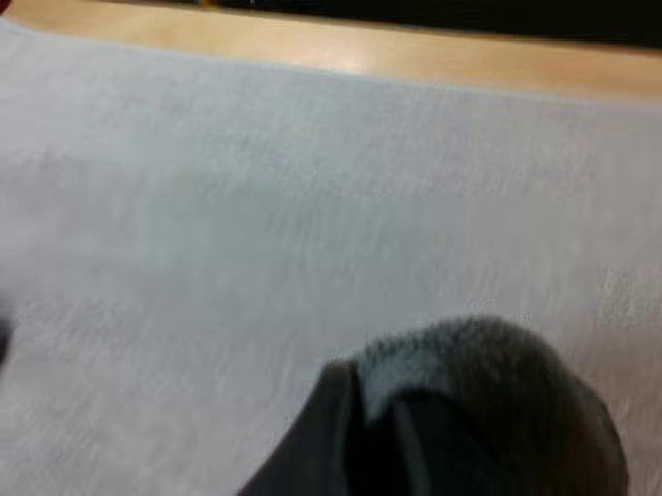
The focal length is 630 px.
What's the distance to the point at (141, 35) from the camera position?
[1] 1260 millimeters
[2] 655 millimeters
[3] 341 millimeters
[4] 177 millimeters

2

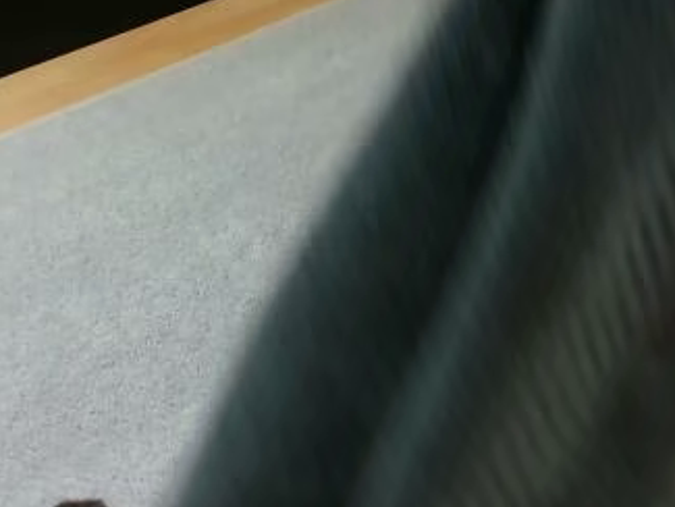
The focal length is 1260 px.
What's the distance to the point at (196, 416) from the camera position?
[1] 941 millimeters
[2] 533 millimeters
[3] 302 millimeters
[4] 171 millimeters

2

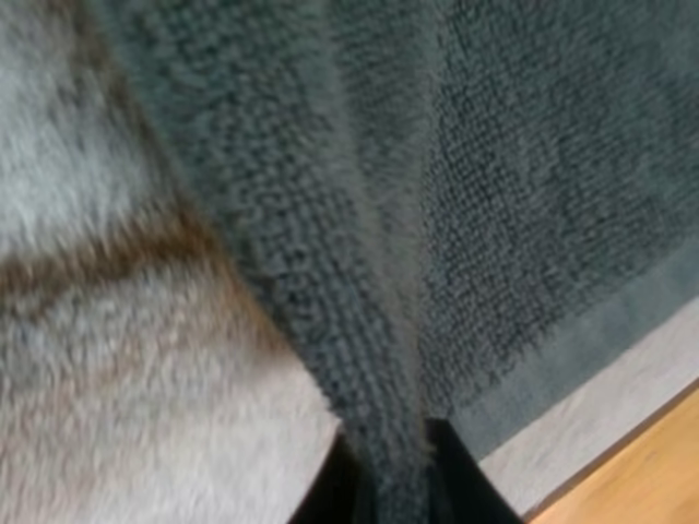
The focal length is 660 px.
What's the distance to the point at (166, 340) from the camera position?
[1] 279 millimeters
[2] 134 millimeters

2

